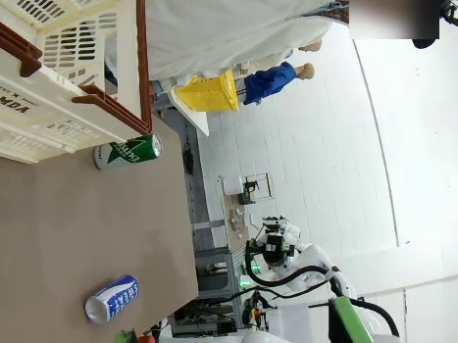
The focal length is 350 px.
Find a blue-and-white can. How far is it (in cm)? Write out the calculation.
Pixel: (113, 299)
Edge pixels: (105, 287), (120, 311)
Span in pixels = √((120 − 105)² + (311 − 287)²) = 28 px
Physical span ≈ 5.3 cm
Distance = focal length × physical span ÷ span in pixels = 350 × 5.3 ÷ 28 = 66.2 cm
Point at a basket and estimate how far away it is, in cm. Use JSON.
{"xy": [11, 97], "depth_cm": 27.5}
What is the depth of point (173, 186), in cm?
111.4
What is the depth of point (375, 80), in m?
4.38
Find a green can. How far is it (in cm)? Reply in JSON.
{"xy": [128, 151], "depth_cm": 66.6}
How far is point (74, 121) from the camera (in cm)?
36.1
